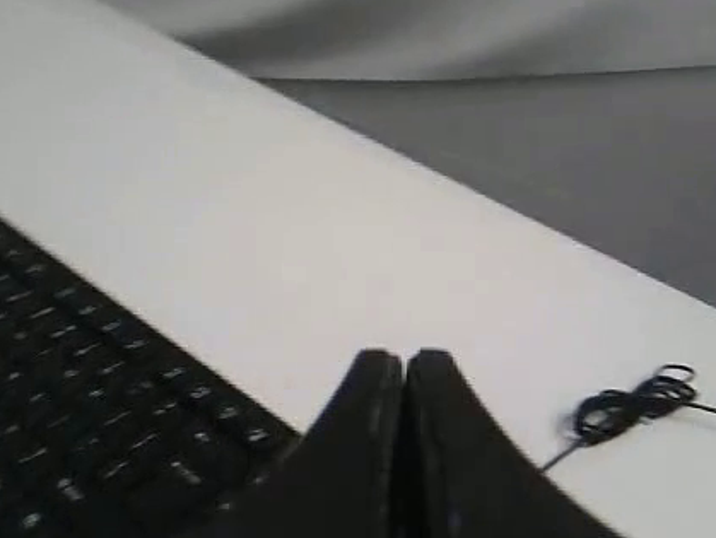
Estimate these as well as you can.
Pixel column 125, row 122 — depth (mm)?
It's roughly 697 mm from the lens.
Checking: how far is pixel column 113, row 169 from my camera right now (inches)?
The depth is 24.6 in.
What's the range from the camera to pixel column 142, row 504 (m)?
Pixel column 142, row 504 sits about 0.356 m away.
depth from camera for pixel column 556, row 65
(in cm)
It's 100.2 cm away.
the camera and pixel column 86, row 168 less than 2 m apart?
yep
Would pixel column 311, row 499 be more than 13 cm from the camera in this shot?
nope
